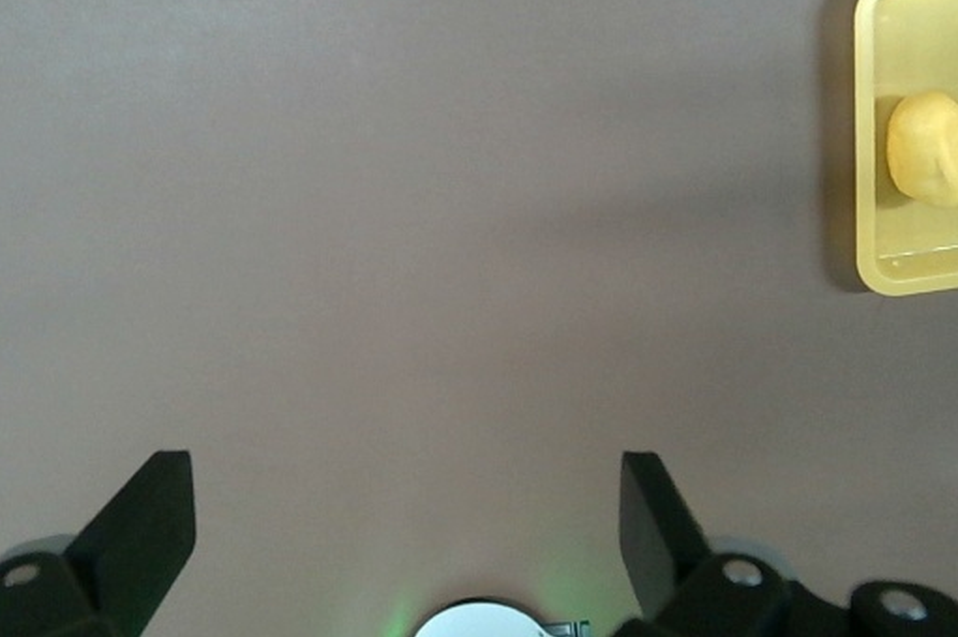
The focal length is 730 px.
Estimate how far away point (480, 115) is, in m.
0.58
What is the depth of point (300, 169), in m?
0.60
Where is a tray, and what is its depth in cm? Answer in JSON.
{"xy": [897, 272], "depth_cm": 59.9}
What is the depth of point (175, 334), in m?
0.64
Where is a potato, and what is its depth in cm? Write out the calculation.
Pixel: (934, 148)
Edges: (933, 90), (933, 205)
Size in pixels = 205 - 90 = 115 px
Actual size ~ 8.9 cm
Distance from the camera = focal length * actual size / size in pixels = 730 * 8.9 / 115 = 56.5 cm
